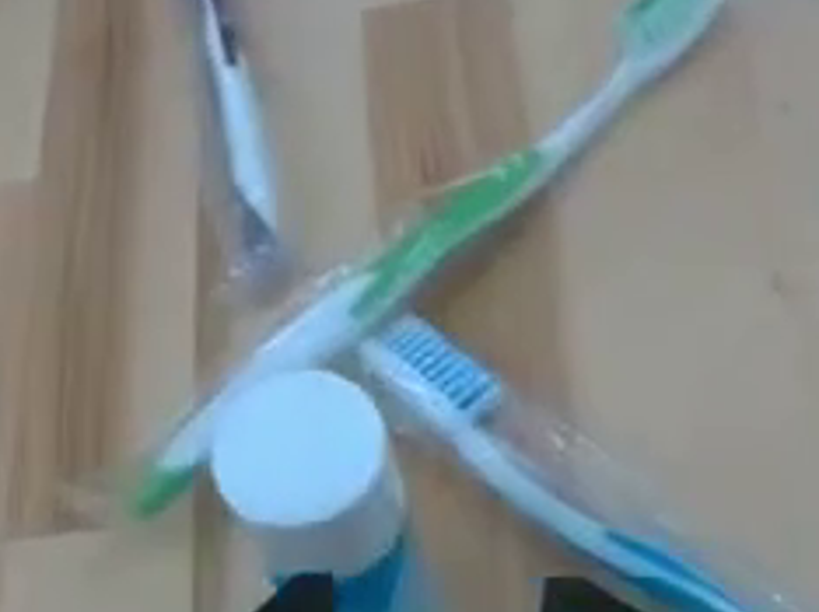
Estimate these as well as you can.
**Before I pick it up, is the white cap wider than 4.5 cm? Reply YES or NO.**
NO

